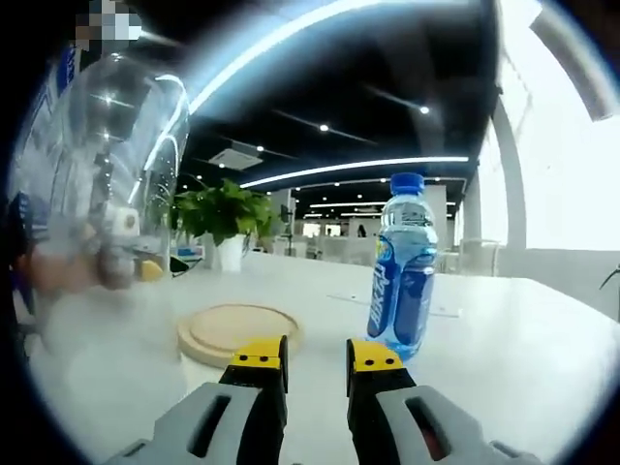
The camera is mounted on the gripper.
Q: How far away does the spot at pixel (334, 130) sit from the point where this was shot? Answer in cm. Roughly is fine. Say it as you would aloud.
A: Three hundred eleven centimetres.
Q: How far away does the spot at pixel (298, 120) sit from the point where this was shot? Answer in cm. Roughly is fine. Say it as you would aloud.
A: Two hundred ninety-two centimetres.
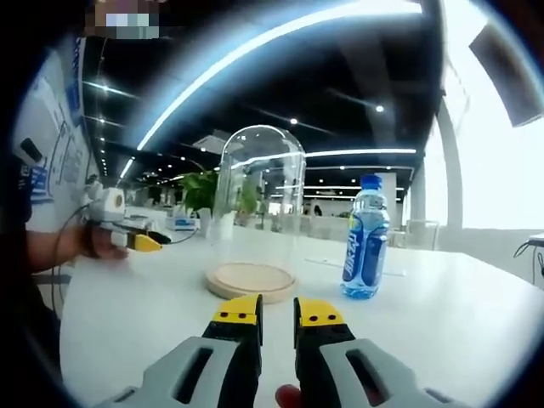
Q: How far away does the spot at pixel (399, 137) sit from the point where this was shot? Answer in cm. Roughly is fine. Say it as you would aloud.
A: Two hundred ninety-six centimetres.
Q: How far away does the spot at pixel (148, 148) sit from the point where this was shot? Answer in cm. Roughly is fine. Say it as you would aloud.
A: Four hundred eight centimetres.
